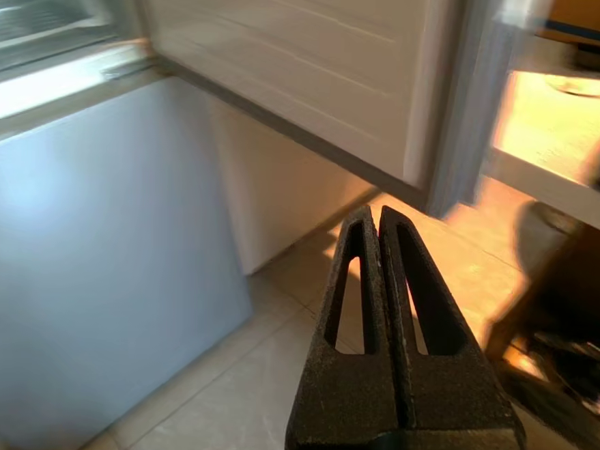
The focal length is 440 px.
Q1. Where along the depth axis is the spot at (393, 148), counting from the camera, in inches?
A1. 18.2 in

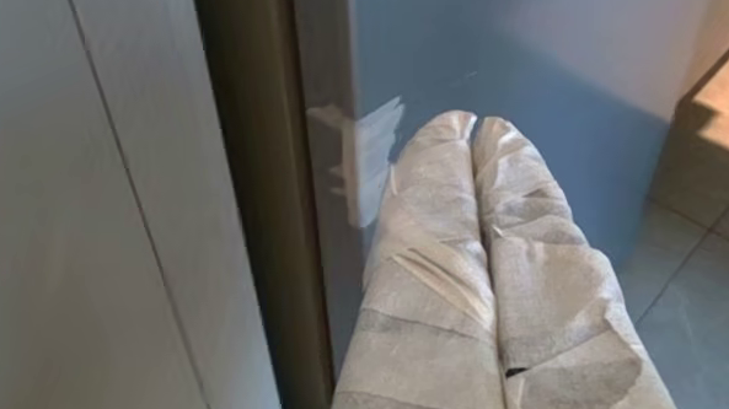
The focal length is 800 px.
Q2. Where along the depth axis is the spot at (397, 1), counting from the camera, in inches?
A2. 16.6 in

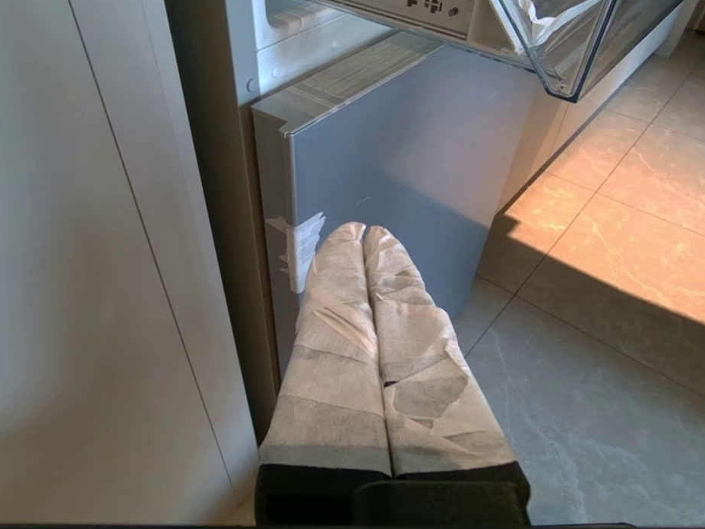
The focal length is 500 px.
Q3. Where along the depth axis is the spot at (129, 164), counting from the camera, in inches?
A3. 14.3 in

